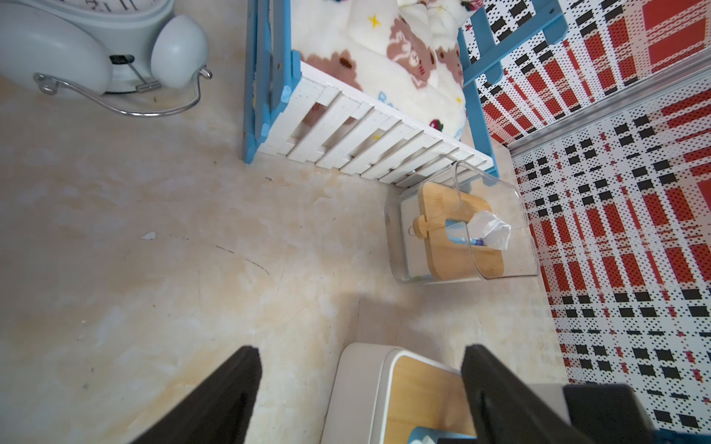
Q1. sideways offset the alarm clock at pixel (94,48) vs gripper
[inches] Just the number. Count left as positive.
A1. +5.9

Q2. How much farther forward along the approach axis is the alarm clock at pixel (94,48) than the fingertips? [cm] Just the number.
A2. 10.6

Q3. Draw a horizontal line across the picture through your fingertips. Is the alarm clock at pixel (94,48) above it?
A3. yes

